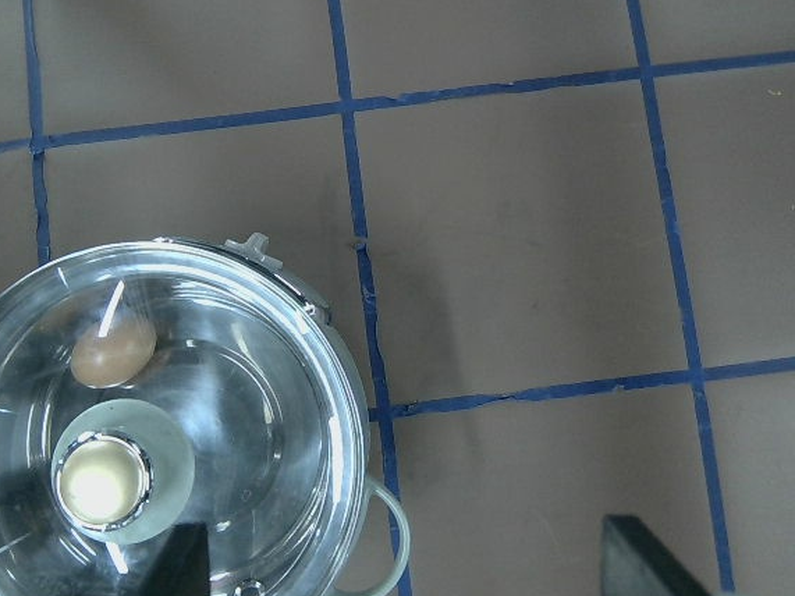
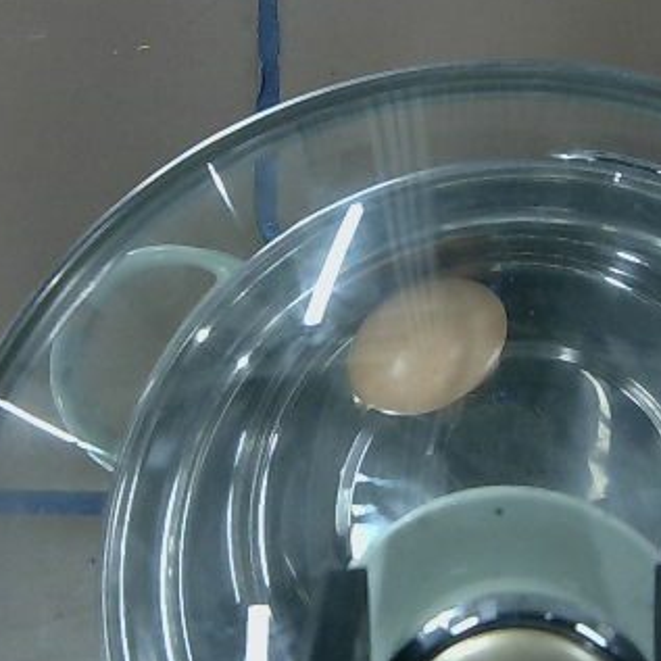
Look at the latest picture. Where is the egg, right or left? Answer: right
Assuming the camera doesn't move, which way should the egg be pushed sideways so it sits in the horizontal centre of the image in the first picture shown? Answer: right
